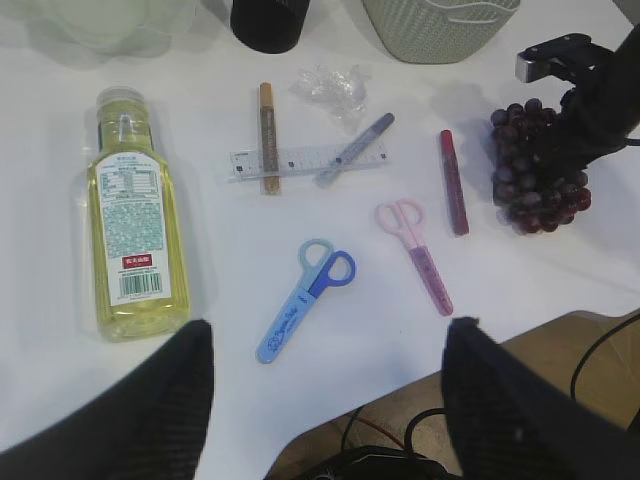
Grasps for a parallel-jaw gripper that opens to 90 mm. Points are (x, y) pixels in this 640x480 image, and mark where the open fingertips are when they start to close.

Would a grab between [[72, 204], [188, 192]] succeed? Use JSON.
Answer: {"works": true}

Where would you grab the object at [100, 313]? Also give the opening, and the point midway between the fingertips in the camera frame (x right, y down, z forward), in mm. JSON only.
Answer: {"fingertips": [[74, 207], [187, 198]], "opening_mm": 82, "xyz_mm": [-145, -16, 383]}

